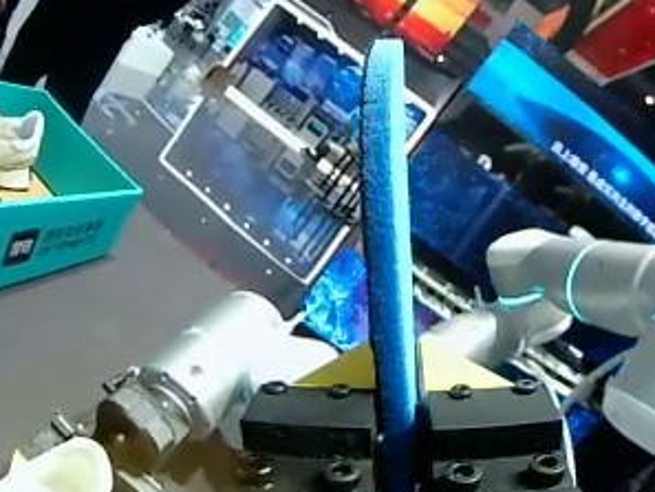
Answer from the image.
From the camera's point of view, is the insole at (x=387, y=259) more than 0.04 m away? Write 1 for yes and 0 for no. Answer: 1
Give me the range from the camera to the point at (x=561, y=356). Answer: roughly 2.41 m
Is it the point at (x=241, y=23) or the point at (x=212, y=281) that's closer to the camera? Answer: the point at (x=212, y=281)
Tell me whether the point at (x=199, y=25) is closer to the camera than the point at (x=384, y=148). Write 1 for yes and 0 for no. Answer: 0
Camera-to-point at (x=514, y=336) range? Answer: roughly 0.60 m
How far is the point at (x=634, y=100) from me, looking through this camera? Answer: roughly 4.80 m
Please estimate how far the insole at (x=387, y=259) lies from the point at (x=199, y=25). Answer: roughly 6.07 m
I need the actual distance from the point at (x=561, y=356) to the point at (x=212, y=281), not the on-screen one. Answer: roughly 2.19 m
